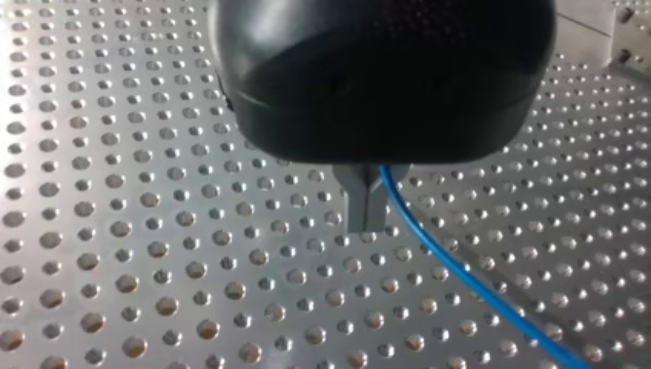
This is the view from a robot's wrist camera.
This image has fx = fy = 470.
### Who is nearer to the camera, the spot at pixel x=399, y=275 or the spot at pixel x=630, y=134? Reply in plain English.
Of the spot at pixel x=399, y=275 and the spot at pixel x=630, y=134, nearest the camera position is the spot at pixel x=399, y=275.

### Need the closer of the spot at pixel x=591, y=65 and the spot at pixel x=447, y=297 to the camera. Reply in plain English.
The spot at pixel x=591, y=65 and the spot at pixel x=447, y=297 differ in depth, and the closer of them is the spot at pixel x=447, y=297.

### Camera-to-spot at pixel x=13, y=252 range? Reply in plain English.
In camera coordinates, the spot at pixel x=13, y=252 has a depth of 7.8 in.

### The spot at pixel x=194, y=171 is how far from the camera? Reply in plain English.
The distance from the camera to the spot at pixel x=194, y=171 is 9.5 in.

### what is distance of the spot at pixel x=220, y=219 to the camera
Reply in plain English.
The distance from the camera to the spot at pixel x=220, y=219 is 8.9 in.

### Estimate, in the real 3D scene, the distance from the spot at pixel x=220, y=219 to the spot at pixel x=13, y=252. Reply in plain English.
Measured in 3D, the distance from the spot at pixel x=220, y=219 to the spot at pixel x=13, y=252 is 3.4 in.

